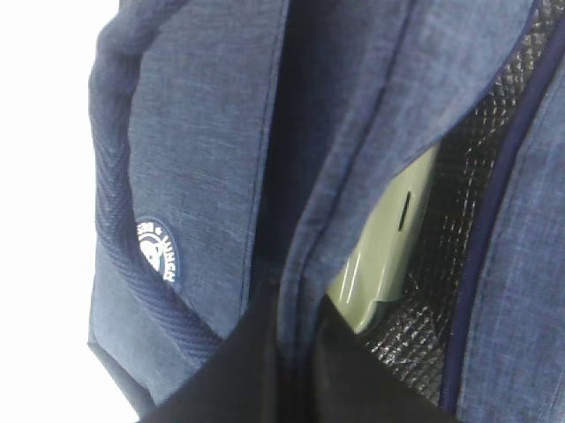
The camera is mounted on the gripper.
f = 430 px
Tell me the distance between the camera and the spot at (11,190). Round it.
about 22 cm
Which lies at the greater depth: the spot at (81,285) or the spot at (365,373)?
the spot at (81,285)
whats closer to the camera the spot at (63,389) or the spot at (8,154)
the spot at (8,154)
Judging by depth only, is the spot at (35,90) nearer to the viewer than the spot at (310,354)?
no
